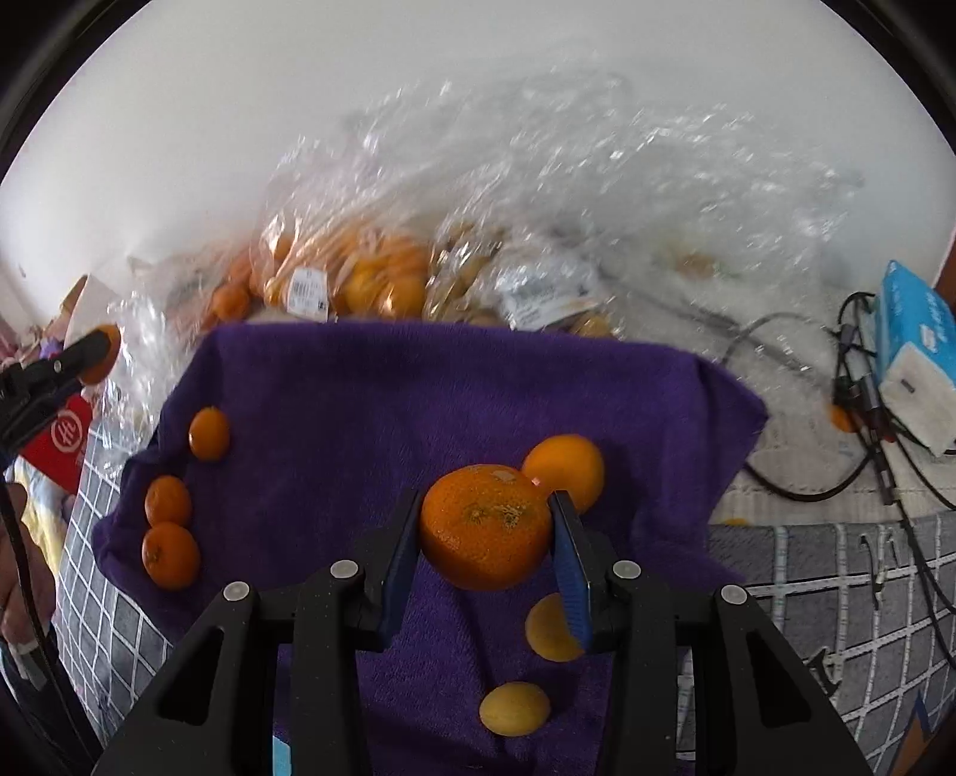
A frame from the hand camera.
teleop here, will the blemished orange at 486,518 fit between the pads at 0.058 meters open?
Yep.

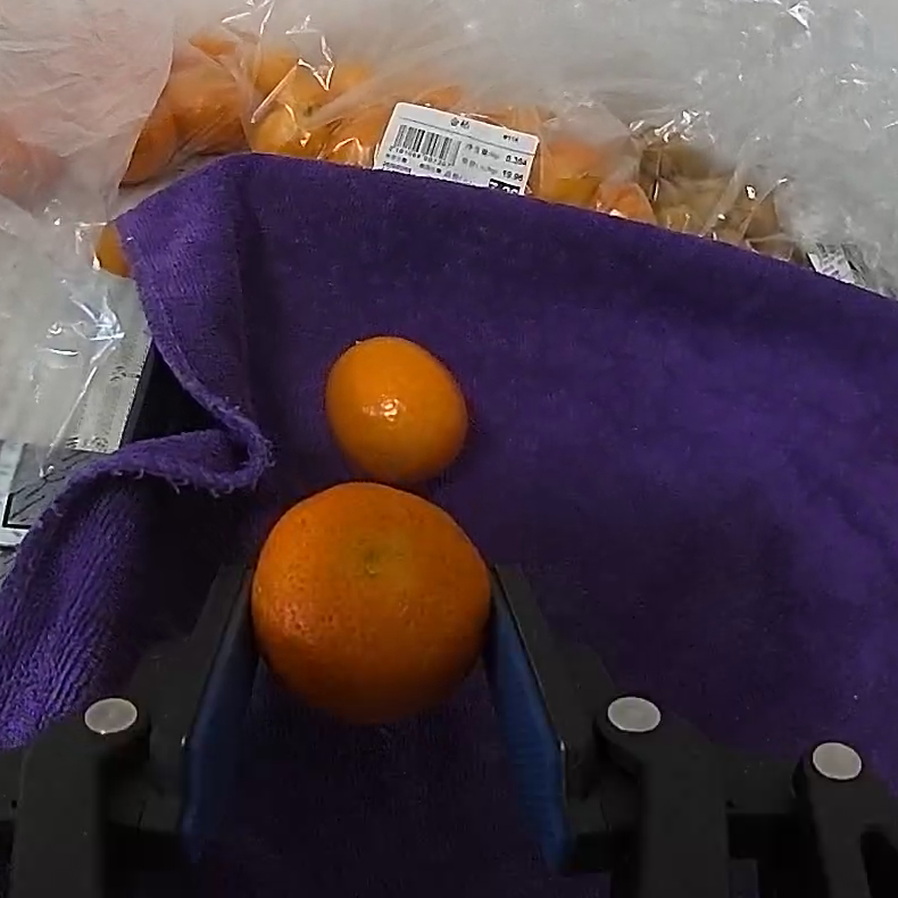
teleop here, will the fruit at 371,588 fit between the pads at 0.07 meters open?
Yep.

